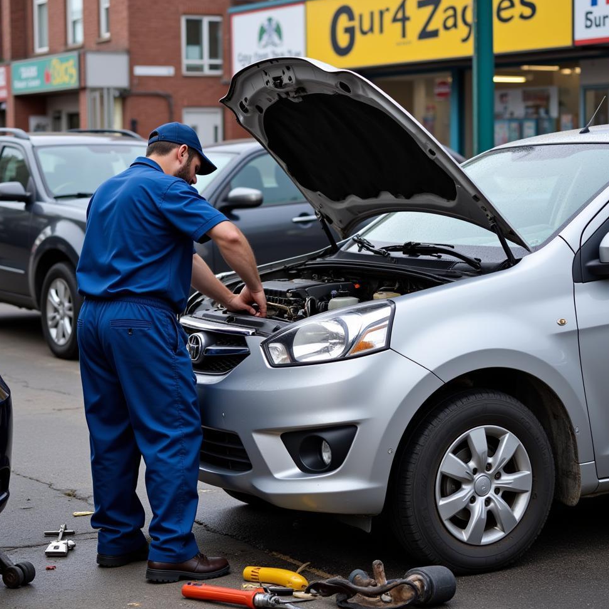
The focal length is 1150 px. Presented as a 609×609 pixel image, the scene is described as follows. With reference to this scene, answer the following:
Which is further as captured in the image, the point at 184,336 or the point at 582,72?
the point at 582,72

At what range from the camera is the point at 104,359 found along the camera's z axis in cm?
460

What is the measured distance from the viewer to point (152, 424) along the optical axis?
14.7ft

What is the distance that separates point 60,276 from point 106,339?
569 centimetres

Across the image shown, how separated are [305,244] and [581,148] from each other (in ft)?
17.6

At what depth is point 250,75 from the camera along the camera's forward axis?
5.16 metres

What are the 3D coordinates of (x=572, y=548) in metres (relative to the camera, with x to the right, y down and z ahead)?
(1.14, 1.04, 4.90)

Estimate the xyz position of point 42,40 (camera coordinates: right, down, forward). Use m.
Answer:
(-8.13, -8.21, 35.82)

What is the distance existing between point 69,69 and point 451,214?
28472 millimetres

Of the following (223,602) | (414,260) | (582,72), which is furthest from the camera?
(582,72)

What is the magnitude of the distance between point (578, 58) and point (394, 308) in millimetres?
14885

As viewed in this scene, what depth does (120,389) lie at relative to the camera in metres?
4.64

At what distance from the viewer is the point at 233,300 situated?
195 inches

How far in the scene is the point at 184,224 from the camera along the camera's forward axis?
4.47 metres

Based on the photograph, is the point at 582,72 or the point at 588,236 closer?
the point at 588,236

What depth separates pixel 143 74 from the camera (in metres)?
31.4

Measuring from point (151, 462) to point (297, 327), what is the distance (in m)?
0.77

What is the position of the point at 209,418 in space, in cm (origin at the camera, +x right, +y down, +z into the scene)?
(-38, 46, 464)

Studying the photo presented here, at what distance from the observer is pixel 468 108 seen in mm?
20742

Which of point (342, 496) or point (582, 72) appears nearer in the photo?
point (342, 496)

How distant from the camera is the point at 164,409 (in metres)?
4.47

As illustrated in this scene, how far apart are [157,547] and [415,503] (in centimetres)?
103

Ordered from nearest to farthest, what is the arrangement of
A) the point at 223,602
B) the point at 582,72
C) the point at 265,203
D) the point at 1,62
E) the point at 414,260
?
1. the point at 223,602
2. the point at 414,260
3. the point at 265,203
4. the point at 582,72
5. the point at 1,62
